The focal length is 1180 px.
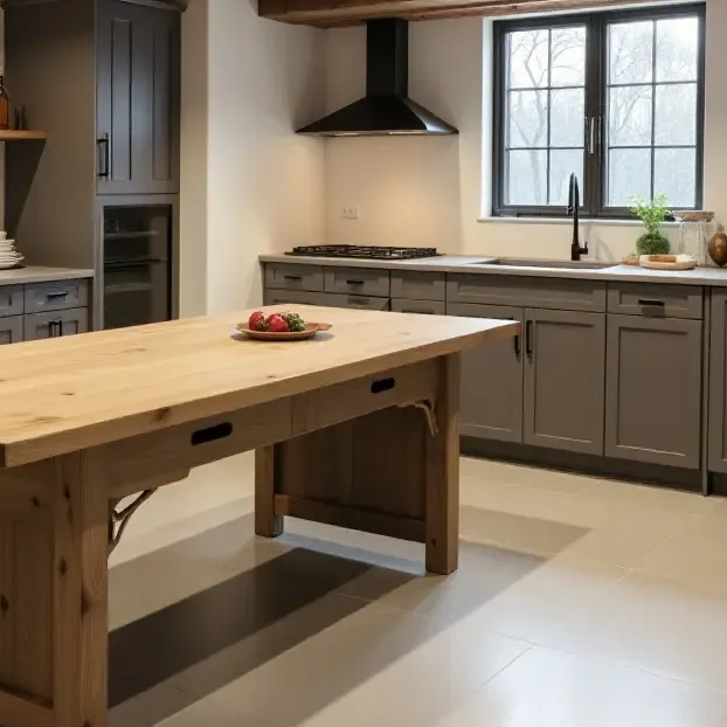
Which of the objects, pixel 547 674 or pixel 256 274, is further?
pixel 256 274

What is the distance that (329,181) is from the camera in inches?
268

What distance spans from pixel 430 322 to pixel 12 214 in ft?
8.33

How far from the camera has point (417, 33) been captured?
645 centimetres

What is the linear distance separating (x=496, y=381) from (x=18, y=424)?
3.64 metres

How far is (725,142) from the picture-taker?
220 inches

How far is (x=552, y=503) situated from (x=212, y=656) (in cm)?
211

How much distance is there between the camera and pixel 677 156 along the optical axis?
231 inches

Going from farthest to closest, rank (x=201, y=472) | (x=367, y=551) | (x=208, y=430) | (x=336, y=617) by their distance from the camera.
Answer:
(x=201, y=472)
(x=367, y=551)
(x=336, y=617)
(x=208, y=430)

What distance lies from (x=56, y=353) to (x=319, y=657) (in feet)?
3.66

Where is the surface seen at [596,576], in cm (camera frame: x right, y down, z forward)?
(79, 72, 408)

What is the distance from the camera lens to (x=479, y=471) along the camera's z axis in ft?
18.2

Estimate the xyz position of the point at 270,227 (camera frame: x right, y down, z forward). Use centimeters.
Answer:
(-51, -74, 637)

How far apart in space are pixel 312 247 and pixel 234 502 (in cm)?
211

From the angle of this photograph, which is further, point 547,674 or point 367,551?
point 367,551

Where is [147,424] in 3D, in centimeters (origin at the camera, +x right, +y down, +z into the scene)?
(-45, 13, 243)

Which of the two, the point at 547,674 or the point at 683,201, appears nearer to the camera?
the point at 547,674

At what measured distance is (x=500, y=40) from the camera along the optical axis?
20.7 feet

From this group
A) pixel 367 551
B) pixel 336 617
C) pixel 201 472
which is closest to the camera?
pixel 336 617

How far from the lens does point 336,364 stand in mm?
3107

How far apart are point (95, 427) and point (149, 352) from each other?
0.96 meters

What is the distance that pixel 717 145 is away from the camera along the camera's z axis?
5.61 meters

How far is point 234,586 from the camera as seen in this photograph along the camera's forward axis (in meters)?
3.87
